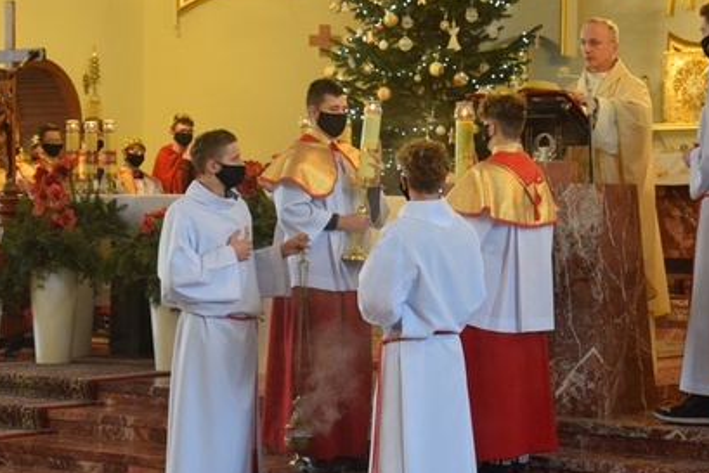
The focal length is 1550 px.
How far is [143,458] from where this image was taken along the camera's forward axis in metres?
7.80

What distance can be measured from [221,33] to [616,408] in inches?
466

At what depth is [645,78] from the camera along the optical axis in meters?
14.3

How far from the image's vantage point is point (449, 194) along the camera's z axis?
6619 mm

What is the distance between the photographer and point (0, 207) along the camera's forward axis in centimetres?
1058

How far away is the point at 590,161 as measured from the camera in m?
7.90

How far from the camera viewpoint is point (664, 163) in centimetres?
1386

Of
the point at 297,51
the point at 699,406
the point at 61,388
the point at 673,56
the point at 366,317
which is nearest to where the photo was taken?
the point at 366,317

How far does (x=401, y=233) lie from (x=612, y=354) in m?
2.04

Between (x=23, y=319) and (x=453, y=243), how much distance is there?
5707 mm

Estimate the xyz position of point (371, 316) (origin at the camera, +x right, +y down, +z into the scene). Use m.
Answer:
(0.06, 0.30, 5.74)

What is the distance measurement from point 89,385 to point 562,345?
9.76 feet

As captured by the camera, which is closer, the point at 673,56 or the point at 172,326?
the point at 172,326

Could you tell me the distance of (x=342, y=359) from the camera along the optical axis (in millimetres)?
6968

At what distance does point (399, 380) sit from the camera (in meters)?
5.79

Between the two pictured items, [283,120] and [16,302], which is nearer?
[16,302]

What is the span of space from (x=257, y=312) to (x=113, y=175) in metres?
4.64

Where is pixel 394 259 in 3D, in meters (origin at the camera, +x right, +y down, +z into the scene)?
(0.15, 0.08, 5.64)

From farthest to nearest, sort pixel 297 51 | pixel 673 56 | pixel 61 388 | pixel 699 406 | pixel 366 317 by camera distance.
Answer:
pixel 297 51 → pixel 673 56 → pixel 61 388 → pixel 699 406 → pixel 366 317

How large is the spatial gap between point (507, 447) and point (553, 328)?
0.70 meters

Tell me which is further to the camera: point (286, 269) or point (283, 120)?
point (283, 120)

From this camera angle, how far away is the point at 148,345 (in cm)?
1055

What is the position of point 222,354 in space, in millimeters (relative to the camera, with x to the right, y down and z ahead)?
(-541, 485, 6406)
